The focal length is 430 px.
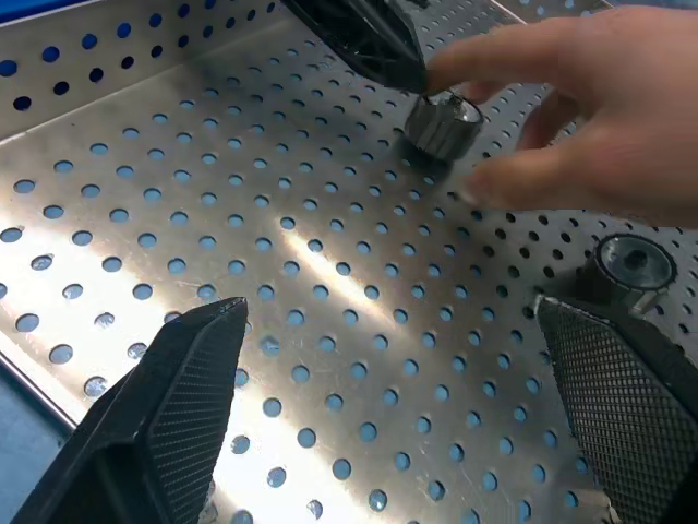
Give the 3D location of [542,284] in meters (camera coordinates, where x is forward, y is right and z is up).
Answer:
(0.220, 0.103, -0.012)

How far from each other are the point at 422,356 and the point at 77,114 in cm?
18.1

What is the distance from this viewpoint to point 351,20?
19.0 centimetres

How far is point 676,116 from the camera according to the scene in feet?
0.39

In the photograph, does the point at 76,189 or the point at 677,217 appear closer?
the point at 677,217

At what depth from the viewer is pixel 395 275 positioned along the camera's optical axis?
19.8 cm

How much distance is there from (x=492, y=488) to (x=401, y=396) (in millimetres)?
47

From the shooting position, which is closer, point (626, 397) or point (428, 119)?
point (626, 397)

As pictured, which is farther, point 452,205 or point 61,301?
point 452,205

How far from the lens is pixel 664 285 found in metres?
0.20

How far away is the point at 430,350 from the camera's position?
0.602 feet

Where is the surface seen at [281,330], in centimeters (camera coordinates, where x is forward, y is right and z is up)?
(16.7, -2.3, -2.7)

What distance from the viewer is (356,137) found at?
0.23 m

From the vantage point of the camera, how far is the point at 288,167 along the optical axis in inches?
8.23

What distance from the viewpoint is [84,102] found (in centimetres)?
18.8

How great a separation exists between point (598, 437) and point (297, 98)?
0.21m

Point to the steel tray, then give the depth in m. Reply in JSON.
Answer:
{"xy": [328, 295], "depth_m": 0.182}

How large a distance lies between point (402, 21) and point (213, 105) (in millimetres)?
98
